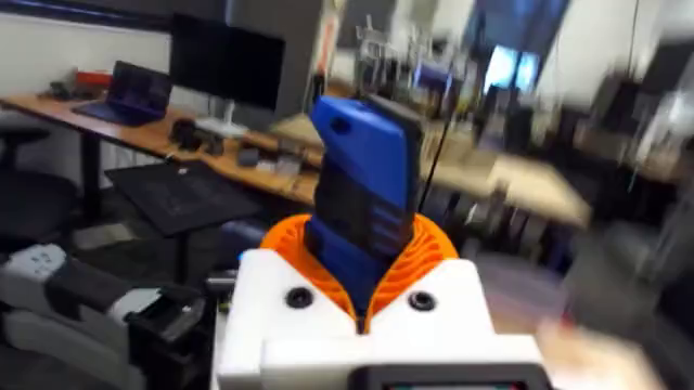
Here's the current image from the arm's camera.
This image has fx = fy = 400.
| the point at (95, 241) camera range (cm) | 209 |
| the point at (362, 35) camera range (cm) | 494 |
| the point at (473, 30) camera range (cm) | 531 |
| the point at (609, 308) camera range (cm) | 253 |
| the point at (436, 114) camera range (cm) | 369 |
